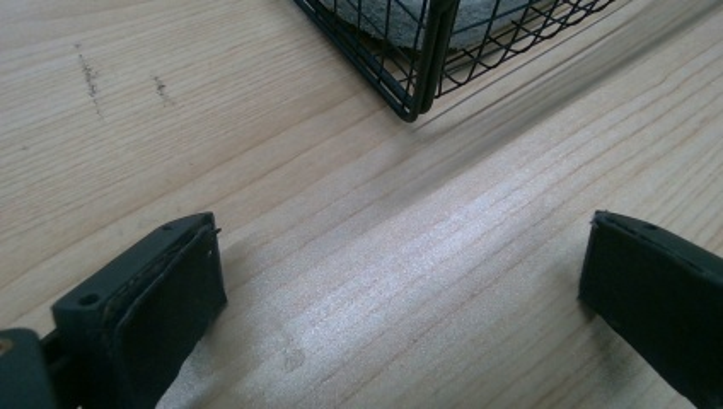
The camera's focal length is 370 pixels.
What's the range from the camera to the spot at column 106, row 171?
0.113 metres

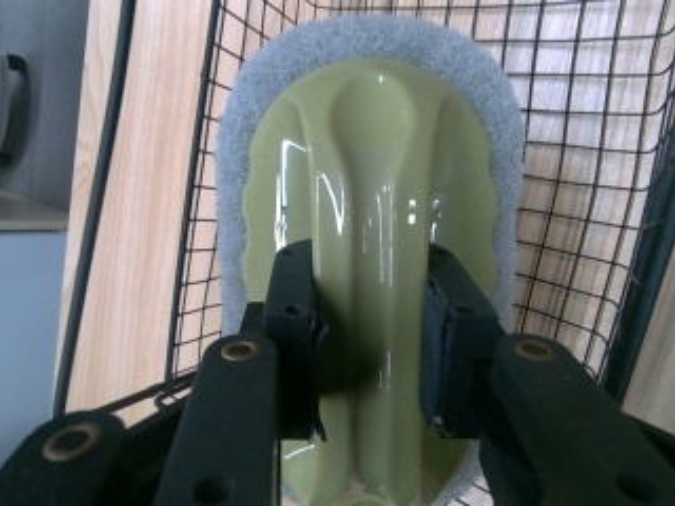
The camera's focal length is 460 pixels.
What's the range from the camera to the spot at column 606, row 395?
0.063 metres

